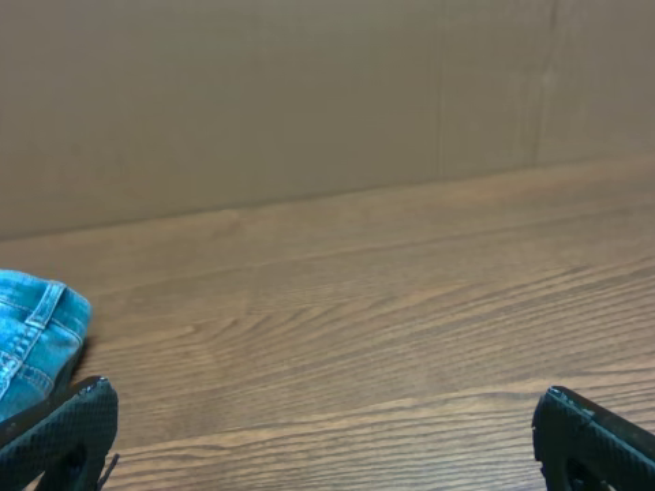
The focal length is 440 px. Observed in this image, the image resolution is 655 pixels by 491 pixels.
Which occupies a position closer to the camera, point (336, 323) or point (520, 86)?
point (336, 323)

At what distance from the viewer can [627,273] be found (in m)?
0.402

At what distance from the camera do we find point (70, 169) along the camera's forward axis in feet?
1.884

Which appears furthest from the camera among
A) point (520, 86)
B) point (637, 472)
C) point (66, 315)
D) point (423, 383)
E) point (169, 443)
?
point (520, 86)

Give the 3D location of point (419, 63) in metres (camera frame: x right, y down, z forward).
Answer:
(0.116, -0.229, 0.555)

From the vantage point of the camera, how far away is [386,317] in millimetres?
383

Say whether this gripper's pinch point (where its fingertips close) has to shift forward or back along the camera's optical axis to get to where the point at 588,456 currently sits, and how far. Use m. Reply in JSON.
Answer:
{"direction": "back", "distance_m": 0.018}

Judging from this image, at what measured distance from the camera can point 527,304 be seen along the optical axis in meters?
0.380

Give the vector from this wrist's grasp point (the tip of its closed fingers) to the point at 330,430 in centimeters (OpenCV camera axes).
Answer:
(0.3, 8.7, 19.4)

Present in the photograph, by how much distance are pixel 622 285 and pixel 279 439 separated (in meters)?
0.324

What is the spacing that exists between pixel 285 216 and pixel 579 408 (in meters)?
0.516

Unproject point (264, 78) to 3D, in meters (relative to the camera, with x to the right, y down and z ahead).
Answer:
(-0.078, -0.205, 0.544)

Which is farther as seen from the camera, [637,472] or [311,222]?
[311,222]

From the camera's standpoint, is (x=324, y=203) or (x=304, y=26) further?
(x=324, y=203)

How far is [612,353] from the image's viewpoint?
322 millimetres

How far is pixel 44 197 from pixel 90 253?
4.81 inches

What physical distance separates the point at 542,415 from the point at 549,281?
34.8cm

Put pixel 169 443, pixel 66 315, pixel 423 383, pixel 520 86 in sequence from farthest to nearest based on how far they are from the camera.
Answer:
pixel 520 86 → pixel 66 315 → pixel 423 383 → pixel 169 443

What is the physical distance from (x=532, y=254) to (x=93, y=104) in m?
0.533

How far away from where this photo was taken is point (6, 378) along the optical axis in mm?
276

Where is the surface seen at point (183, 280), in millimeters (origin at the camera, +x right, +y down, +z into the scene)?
(-151, 37, 467)

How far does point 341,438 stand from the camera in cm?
28.3

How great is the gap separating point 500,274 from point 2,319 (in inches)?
16.18

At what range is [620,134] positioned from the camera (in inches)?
24.98

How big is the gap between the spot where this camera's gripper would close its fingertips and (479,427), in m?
0.224

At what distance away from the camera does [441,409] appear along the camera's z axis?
0.295m

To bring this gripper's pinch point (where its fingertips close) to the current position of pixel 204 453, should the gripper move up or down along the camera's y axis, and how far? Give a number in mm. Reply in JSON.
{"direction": "down", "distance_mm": 99}
